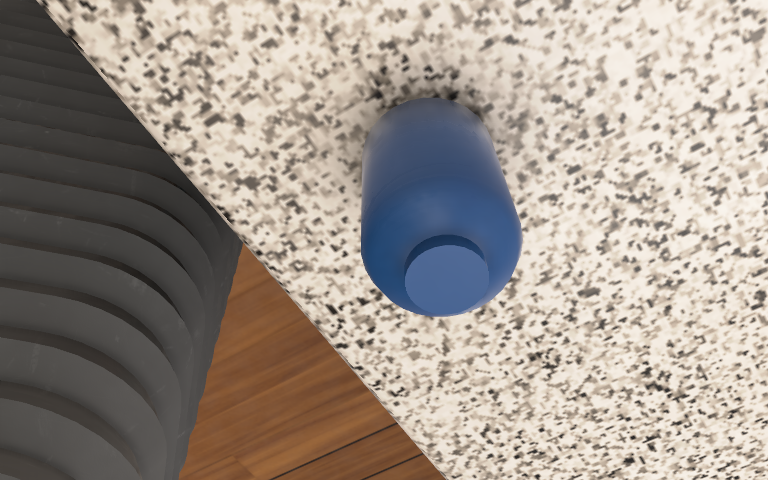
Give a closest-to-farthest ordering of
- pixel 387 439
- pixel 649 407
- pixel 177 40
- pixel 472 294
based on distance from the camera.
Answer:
1. pixel 472 294
2. pixel 177 40
3. pixel 649 407
4. pixel 387 439

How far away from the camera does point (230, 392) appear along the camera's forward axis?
173.4 centimetres

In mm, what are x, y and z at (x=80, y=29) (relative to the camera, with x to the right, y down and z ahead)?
(-146, -101, 350)

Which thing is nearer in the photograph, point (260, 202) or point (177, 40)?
point (177, 40)

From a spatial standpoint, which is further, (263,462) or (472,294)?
(263,462)

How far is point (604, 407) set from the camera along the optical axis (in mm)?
491

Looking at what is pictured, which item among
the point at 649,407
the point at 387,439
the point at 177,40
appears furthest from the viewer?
the point at 387,439

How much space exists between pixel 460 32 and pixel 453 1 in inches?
0.61

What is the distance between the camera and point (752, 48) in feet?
1.186

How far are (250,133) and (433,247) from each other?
14.4 cm

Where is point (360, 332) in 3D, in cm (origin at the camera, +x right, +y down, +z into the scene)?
(-1.5, 5.8, 45.3)

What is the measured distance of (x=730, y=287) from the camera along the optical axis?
44.0 centimetres

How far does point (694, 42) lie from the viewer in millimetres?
359

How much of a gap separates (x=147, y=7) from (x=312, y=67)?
3.24 inches

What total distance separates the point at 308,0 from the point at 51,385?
261 mm

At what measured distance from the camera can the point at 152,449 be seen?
460mm

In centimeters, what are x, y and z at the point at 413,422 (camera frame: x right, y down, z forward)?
(2.0, 12.4, 49.5)

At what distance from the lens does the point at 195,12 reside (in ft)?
1.138

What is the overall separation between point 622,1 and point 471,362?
0.768 feet

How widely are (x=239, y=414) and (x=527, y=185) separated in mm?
1509

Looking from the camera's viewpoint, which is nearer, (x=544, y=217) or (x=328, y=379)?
(x=544, y=217)

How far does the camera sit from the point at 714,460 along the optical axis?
521mm

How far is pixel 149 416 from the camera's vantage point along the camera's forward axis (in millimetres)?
454
